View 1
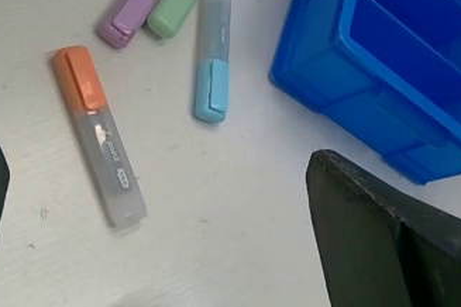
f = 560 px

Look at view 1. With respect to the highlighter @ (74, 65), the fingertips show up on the right side of the frame.
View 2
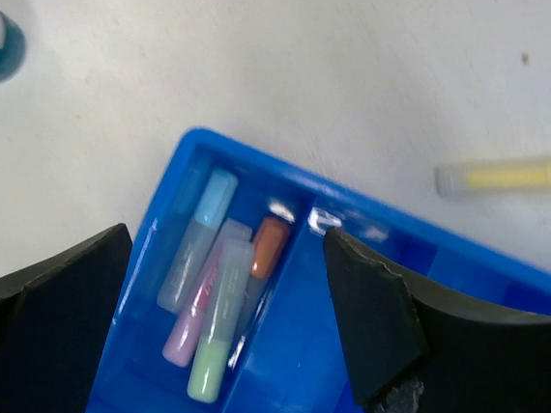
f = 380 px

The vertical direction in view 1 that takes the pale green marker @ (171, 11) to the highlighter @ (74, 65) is down.
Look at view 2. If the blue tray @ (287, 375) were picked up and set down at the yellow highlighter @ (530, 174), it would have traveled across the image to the right.
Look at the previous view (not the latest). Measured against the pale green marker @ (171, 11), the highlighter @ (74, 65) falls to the left in the image.
